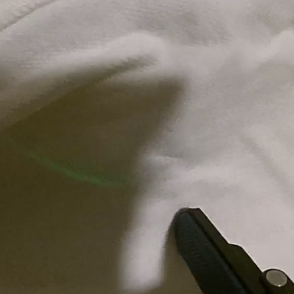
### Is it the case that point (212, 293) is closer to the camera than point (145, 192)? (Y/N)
Y.

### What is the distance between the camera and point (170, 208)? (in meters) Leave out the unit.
0.115

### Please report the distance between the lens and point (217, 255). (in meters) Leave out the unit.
0.090

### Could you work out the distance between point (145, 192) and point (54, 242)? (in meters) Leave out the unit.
0.035

